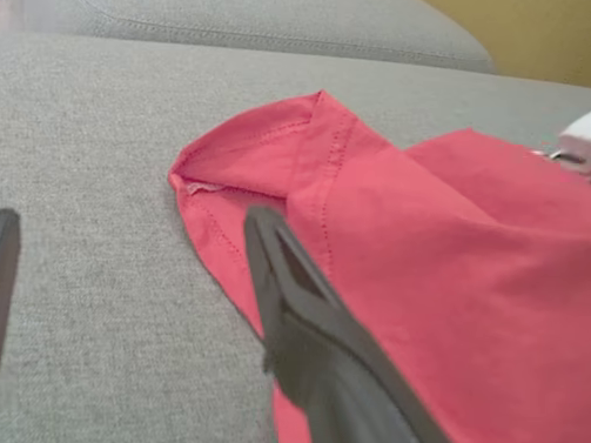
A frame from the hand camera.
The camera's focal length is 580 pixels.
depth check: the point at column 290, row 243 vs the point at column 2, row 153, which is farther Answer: The point at column 2, row 153 is further away.
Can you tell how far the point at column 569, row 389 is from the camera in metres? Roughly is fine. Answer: Somewhere near 0.18 meters.
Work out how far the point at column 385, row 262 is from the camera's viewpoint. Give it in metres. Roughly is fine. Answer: Roughly 0.21 meters.
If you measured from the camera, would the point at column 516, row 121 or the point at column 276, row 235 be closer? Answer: I'd say the point at column 276, row 235.
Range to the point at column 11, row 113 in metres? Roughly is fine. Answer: Depth: 0.25 meters.
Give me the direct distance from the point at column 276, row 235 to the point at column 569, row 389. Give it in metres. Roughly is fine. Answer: Straight line: 0.12 meters.
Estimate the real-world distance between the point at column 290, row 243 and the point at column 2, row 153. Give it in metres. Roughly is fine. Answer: They're about 0.18 meters apart.
